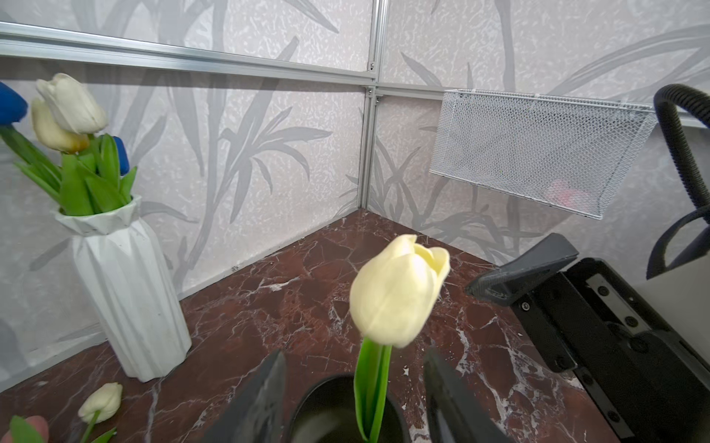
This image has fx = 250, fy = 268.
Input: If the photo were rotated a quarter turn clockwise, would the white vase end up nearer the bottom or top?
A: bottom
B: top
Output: B: top
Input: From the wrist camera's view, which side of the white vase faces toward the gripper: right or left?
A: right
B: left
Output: A: right
